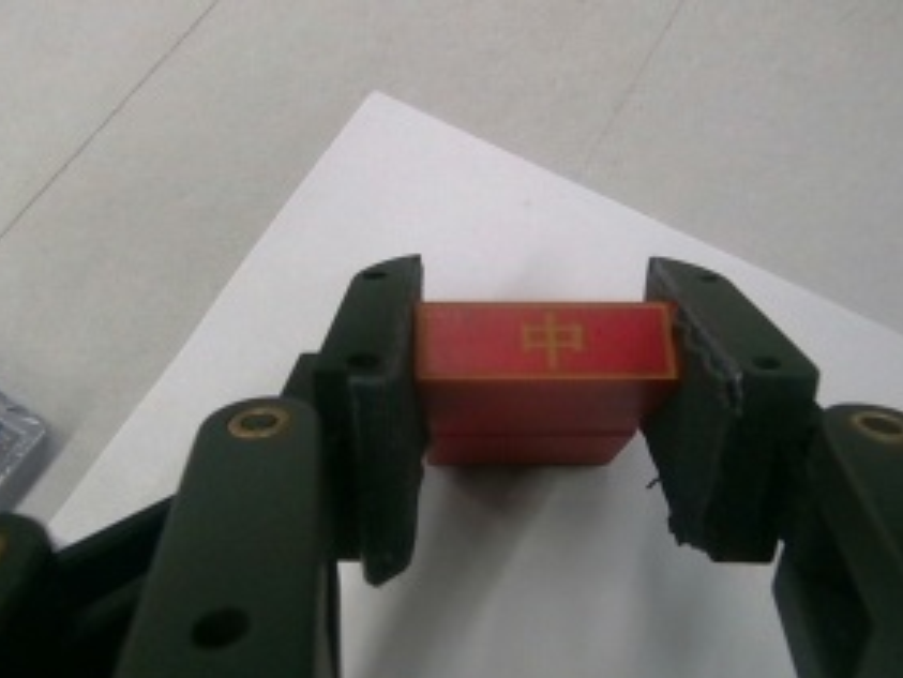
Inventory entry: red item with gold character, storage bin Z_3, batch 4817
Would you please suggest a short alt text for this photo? Dark gripper grasping a red block marked 中
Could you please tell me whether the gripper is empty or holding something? Holding something
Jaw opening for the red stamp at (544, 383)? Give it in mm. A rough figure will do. 33
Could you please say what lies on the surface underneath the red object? A white sheet of paper
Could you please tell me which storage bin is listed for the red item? Z_3
